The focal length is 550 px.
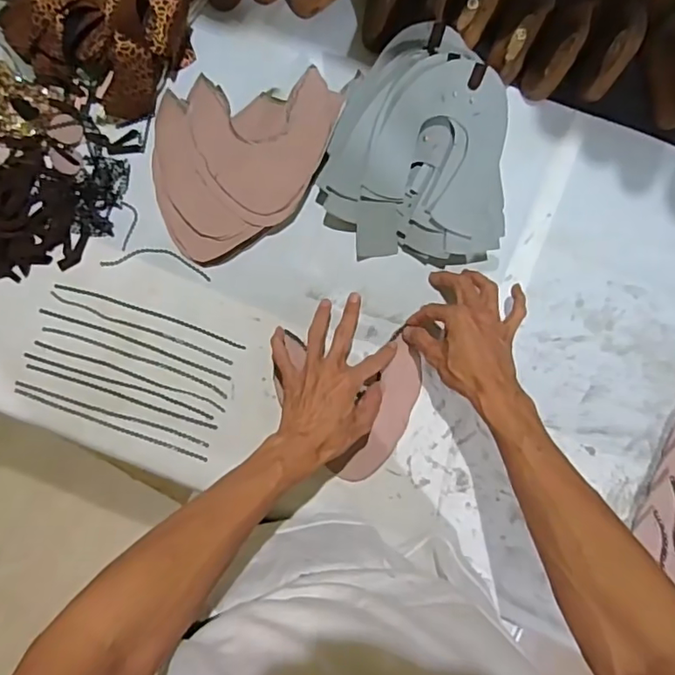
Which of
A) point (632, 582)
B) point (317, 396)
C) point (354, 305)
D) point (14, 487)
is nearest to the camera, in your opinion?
point (632, 582)

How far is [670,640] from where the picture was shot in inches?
14.14

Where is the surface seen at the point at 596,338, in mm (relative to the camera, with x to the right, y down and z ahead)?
(298, 0, 642)

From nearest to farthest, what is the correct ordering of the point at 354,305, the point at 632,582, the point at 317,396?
the point at 632,582
the point at 317,396
the point at 354,305

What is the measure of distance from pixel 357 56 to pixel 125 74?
277 millimetres

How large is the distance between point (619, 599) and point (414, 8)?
0.595 meters

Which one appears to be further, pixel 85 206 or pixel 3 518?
pixel 3 518

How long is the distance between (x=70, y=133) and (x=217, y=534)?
51.3cm

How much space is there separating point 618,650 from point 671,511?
318 millimetres

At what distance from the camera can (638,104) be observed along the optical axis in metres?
0.633

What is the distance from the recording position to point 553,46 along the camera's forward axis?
2.035ft

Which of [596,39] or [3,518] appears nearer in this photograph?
[596,39]

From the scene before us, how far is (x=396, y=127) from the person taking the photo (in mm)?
586

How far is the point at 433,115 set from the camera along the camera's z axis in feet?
1.868

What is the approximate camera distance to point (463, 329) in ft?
1.788

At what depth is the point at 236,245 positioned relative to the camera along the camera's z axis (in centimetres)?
63.4

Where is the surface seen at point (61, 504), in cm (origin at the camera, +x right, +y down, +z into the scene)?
(-75.6, 45.3, 150.1)

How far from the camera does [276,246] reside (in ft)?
2.091

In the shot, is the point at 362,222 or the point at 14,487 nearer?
the point at 362,222

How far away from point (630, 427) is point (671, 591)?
0.934ft

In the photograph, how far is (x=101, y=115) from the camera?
2.094 ft

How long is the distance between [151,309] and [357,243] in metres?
0.258

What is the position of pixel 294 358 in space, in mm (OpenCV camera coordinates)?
(-50, 23, 630)
